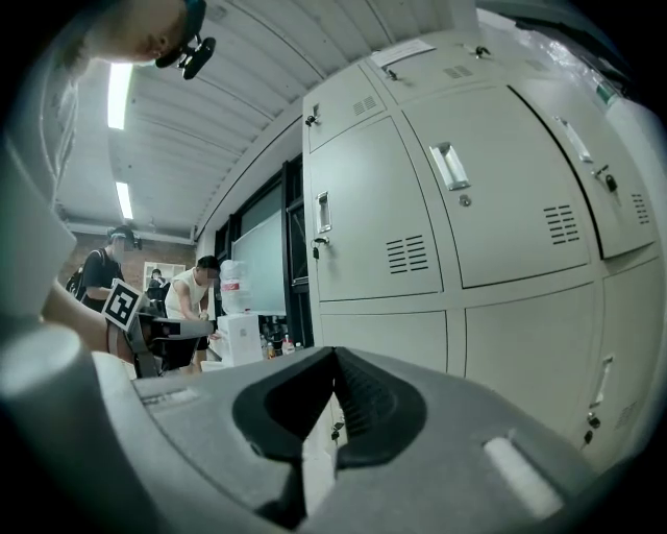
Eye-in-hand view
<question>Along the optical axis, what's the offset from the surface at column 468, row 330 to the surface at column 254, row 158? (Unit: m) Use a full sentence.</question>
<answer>The range offset of the surface at column 254, row 158 beyond the surface at column 468, row 330 is 1.45 m.</answer>
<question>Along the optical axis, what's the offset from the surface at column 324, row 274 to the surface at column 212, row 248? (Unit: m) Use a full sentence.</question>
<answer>The range offset of the surface at column 212, row 248 beyond the surface at column 324, row 274 is 2.70 m.</answer>
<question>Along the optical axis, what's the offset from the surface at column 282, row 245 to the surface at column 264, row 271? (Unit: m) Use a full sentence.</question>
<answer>The range offset of the surface at column 264, row 271 beyond the surface at column 282, row 245 is 0.36 m.</answer>
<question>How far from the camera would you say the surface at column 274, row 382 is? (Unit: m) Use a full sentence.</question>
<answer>From the viewpoint of this photo, the surface at column 274, row 382 is 0.05 m away.</answer>
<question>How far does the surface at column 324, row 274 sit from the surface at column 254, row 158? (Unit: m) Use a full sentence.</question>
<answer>A string stretched from the surface at column 254, row 158 to the surface at column 324, row 274 would measure 2.16 m.</answer>
